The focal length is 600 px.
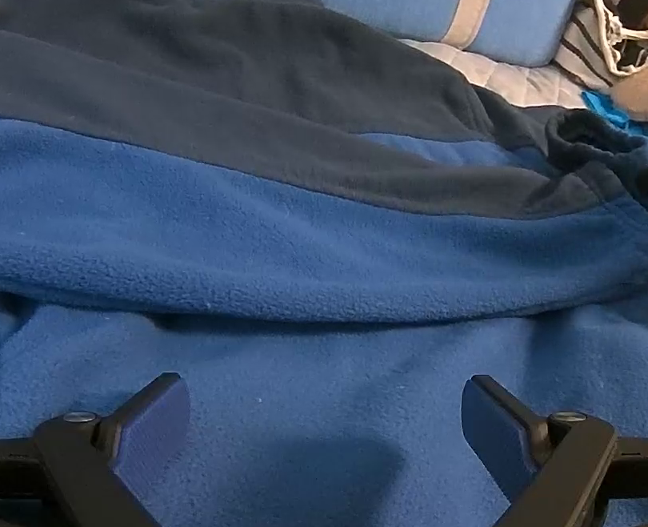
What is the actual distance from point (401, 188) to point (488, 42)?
0.463 metres

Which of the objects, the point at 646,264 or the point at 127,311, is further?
the point at 646,264

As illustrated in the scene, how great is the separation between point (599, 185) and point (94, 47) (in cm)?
31.6

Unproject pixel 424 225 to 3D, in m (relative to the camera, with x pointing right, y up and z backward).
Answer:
(0.043, 0.016, -0.254)

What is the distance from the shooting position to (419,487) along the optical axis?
16.2 cm

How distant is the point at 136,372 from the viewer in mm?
170

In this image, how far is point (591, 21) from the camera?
66.1 centimetres

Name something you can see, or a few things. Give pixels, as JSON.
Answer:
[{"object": "two-tone blue fleece jacket", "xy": [205, 229]}]

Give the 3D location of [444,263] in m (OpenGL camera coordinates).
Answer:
(0.050, 0.000, -0.244)

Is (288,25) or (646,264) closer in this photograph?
(646,264)

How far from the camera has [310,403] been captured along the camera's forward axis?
7.11 inches

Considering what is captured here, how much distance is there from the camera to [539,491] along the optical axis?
7.6 cm

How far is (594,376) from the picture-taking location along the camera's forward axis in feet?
0.676

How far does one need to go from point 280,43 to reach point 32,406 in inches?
12.99

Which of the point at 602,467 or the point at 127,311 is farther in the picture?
the point at 127,311

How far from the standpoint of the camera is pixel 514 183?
11.54 inches

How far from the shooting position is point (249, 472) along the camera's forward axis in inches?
6.10
